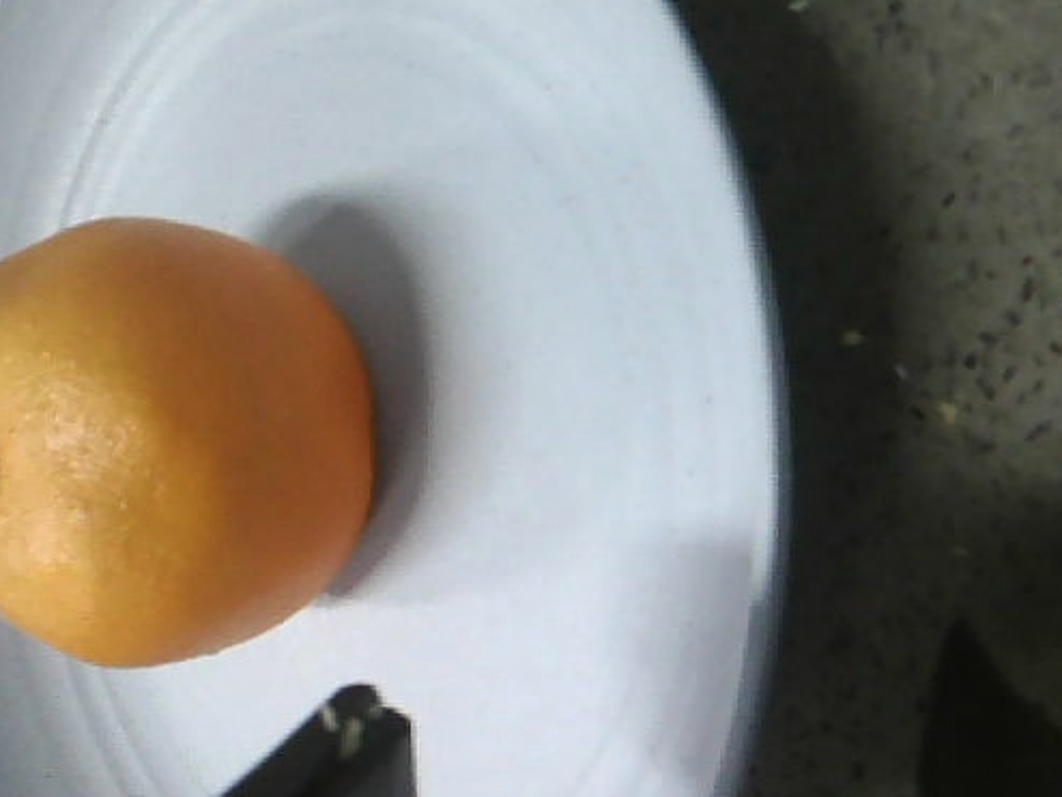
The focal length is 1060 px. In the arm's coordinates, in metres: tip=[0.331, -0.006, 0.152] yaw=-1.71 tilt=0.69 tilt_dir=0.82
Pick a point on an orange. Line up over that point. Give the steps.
Orange: at (164, 404)
Spot straight below the gripper: (723, 732)
Offset right in the picture ~ -0.075 m
Offset up in the picture ~ 0.043 m
Picture right, in the arm's axes = (cos(yaw), sin(yaw)) = (cos(-1.71), sin(-1.71)) = (-0.139, -0.990)
Picture up, in the arm's axes = (-sin(yaw), cos(yaw)) = (0.990, -0.139)
Move = offset right * picture right + offset up * picture up = -0.075 * (-0.139, -0.990) + 0.043 * (0.990, -0.139) = (0.053, 0.068) m
Target = tip + move = (0.331, -0.006) + (0.053, 0.068) = (0.384, 0.062) m
Length of the move = sqrt(0.053**2 + 0.068**2) = 0.086 m
Already lined up (within 0.02 m)? 0.086 >= 0.02, so no
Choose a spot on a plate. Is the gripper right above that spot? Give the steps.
Plate: at (489, 155)
Spot straight below the gripper: (723, 732)
Offset right in the picture ~ -0.052 m
Offset up in the picture ~ 0.085 m
Picture right, in the arm's axes = (cos(yaw), sin(yaw)) = (cos(-1.71), sin(-1.71)) = (-0.139, -0.990)
Picture up, in the arm's axes = (-sin(yaw), cos(yaw)) = (0.990, -0.139)
Move = offset right * picture right + offset up * picture up = -0.052 * (-0.139, -0.990) + 0.085 * (0.990, -0.139) = (0.091, 0.040) m
Target = tip + move = (0.331, -0.006) + (0.091, 0.040) = (0.422, 0.034) m
Length of the move = sqrt(0.091**2 + 0.040**2) = 0.099 m
Lined up (within 0.02 m)? 0.099 >= 0.02, so no
